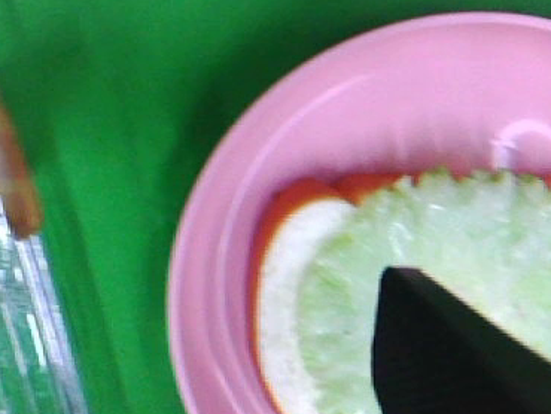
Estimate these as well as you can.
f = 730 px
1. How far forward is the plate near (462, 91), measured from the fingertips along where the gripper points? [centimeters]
About 14.9 cm along the axis.
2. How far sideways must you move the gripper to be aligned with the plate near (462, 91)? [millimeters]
About 107 mm right.
